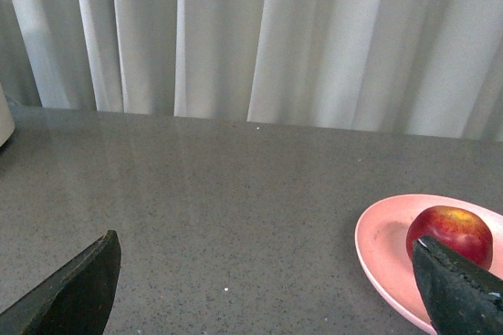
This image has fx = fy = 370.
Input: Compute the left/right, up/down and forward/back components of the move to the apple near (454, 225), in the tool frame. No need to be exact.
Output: right 22 cm, down 16 cm, forward 21 cm
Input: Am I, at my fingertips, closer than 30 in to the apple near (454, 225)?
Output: yep
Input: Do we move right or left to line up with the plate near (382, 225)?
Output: right
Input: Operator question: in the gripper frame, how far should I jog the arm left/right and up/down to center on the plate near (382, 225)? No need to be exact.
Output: right 19 cm, down 22 cm
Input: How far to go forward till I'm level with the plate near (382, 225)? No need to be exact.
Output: 29 cm
